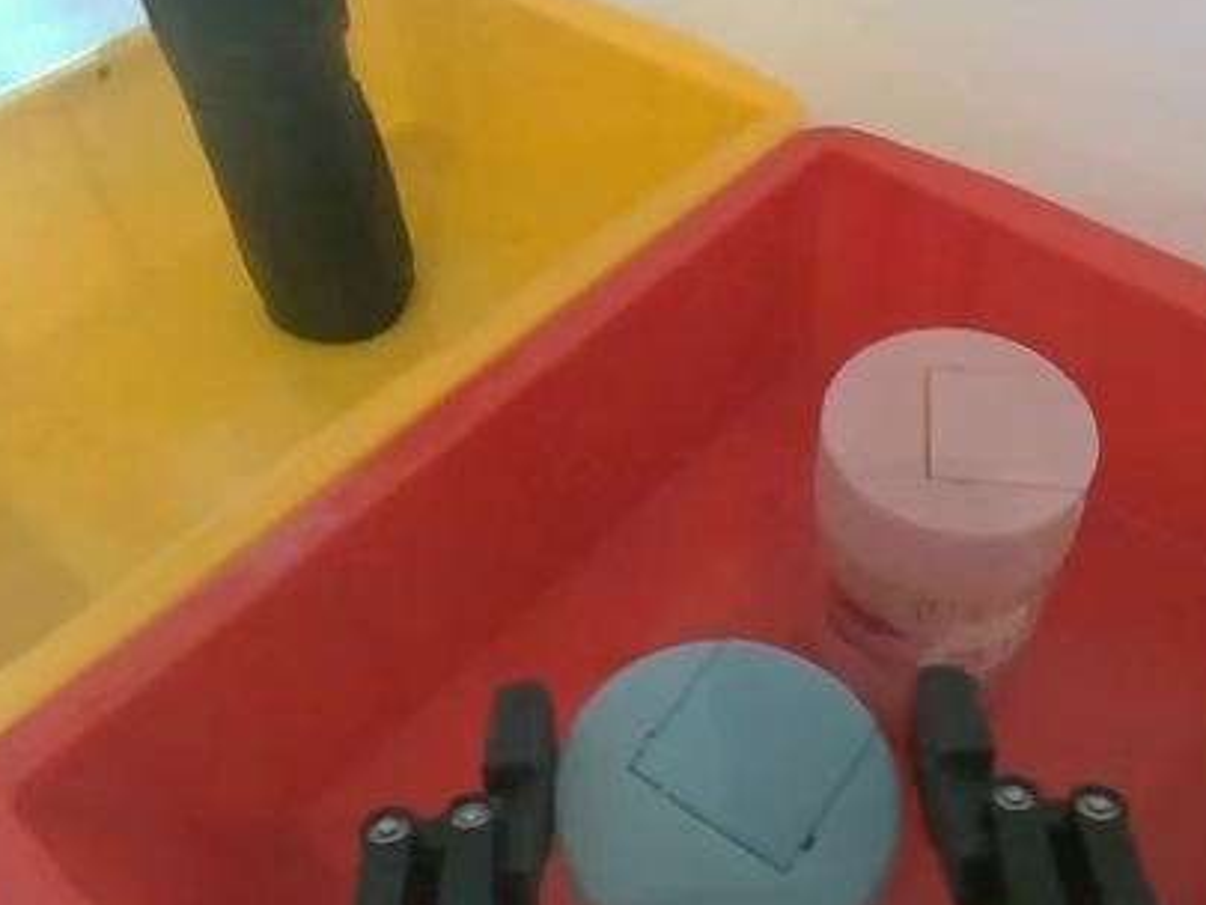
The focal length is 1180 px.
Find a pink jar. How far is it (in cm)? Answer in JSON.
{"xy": [960, 445], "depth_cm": 19.1}
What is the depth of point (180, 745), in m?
0.203
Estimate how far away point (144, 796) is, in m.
0.202
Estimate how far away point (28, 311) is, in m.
0.342
